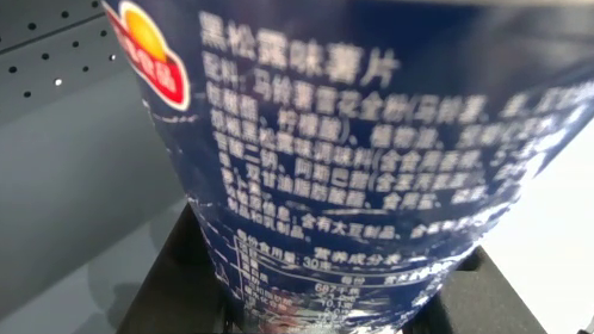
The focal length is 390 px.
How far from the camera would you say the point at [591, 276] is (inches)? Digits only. 18.0
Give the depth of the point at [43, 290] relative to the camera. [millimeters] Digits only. 222
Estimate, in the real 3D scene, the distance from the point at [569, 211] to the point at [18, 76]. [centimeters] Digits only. 60.3
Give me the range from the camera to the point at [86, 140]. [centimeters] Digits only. 29.1
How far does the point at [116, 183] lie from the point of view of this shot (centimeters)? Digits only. 27.2
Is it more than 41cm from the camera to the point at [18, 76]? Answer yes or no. No
